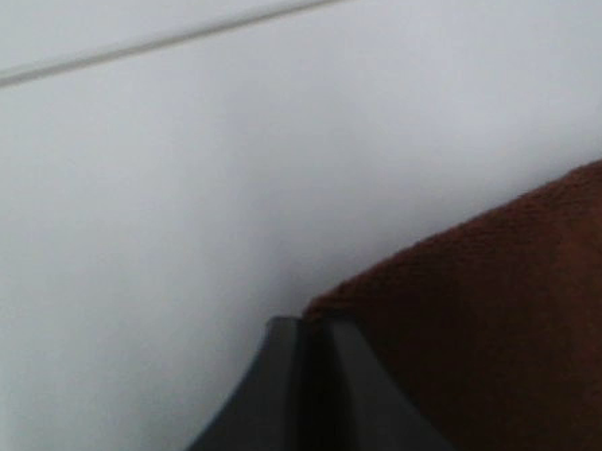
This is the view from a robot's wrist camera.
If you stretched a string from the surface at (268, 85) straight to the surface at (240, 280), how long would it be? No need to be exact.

Approx. 67 mm.

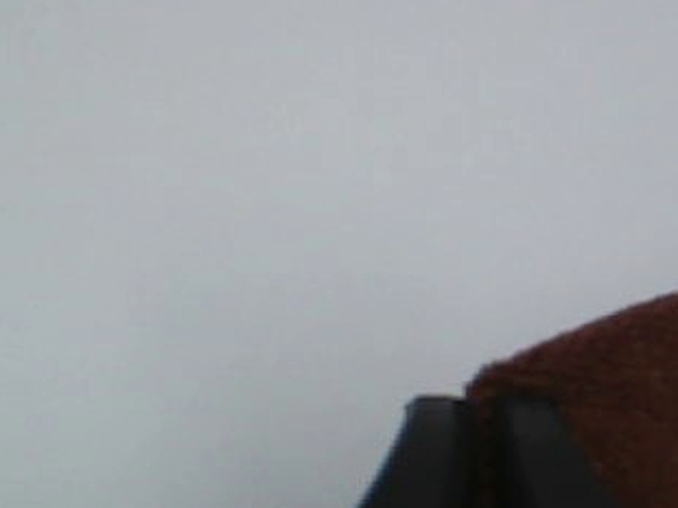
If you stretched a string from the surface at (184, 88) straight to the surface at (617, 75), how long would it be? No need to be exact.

Approx. 145 mm.

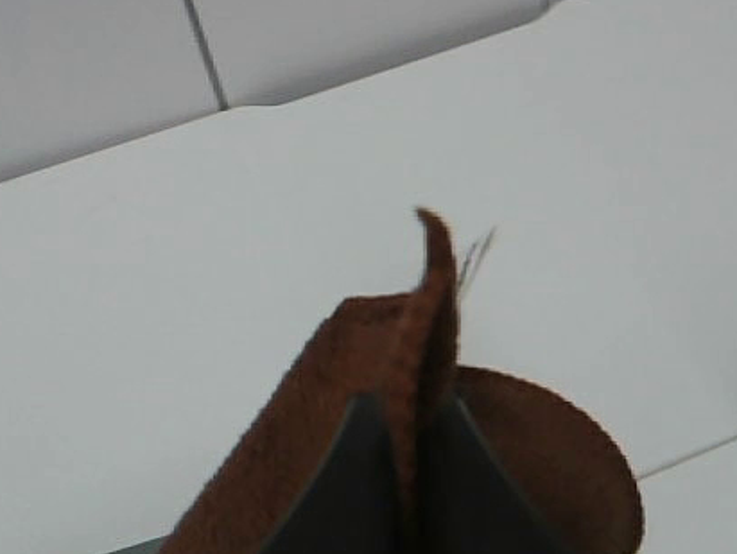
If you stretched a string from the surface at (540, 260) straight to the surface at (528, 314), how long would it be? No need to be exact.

Approx. 60 mm.

